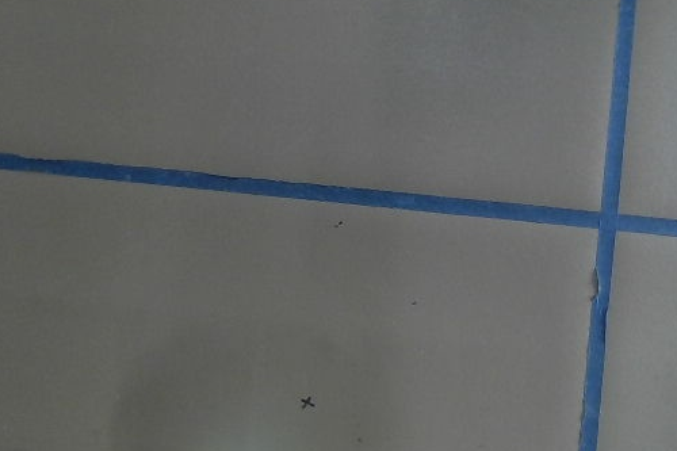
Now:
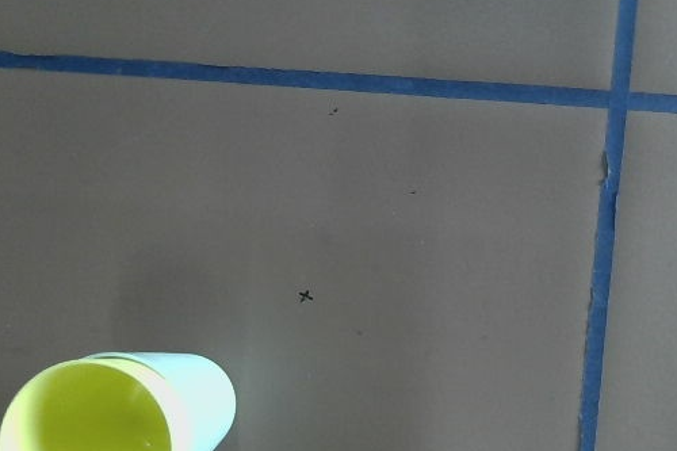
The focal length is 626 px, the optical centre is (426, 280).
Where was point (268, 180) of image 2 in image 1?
[273, 289]
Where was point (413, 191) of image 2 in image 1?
[414, 302]
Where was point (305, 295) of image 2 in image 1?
[307, 402]
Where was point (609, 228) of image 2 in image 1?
[600, 341]
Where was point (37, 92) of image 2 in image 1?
[44, 196]
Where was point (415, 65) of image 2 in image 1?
[417, 183]
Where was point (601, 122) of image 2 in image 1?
[592, 241]
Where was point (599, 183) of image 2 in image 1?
[590, 299]
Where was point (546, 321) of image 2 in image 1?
[540, 430]
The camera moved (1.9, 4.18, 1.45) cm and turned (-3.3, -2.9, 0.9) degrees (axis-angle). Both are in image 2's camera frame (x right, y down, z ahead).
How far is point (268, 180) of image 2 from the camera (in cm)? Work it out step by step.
Match in image 1: (273, 289)
Lens distortion: small
With the camera's turn undone = (273, 289) rotated by (3.3, 2.9, -0.9) degrees = (306, 255)
Parallax in y = 255 - 180 = 75 px
Pixels from centre = 255 - 280 = -25 px
Depth = (focal length * move down - pixels from centre * move ahead) / parallax = (626 * 4.18 - (-25) * 1.45) / 75 = (2616.68 - (-36.25)) / 75 = 2652.93 / 75 = 35.4 cm
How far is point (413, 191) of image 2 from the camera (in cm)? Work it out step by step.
Match in image 1: (414, 302)
Lens distortion: small
With the camera's turn undone = (414, 302) rotated by (3.3, 2.9, -0.9) degrees = (446, 266)
Parallax in y = 266 - 191 = 75 px
Pixels from centre = 266 - 280 = -14 px
Depth = (focal length * move down - pixels from centre * move ahead) / parallax = (626 * 4.18 - (-14) * 1.45) / 75 = (2616.68 - (-20.3)) / 75 = 2636.98 / 75 = 35.2 cm
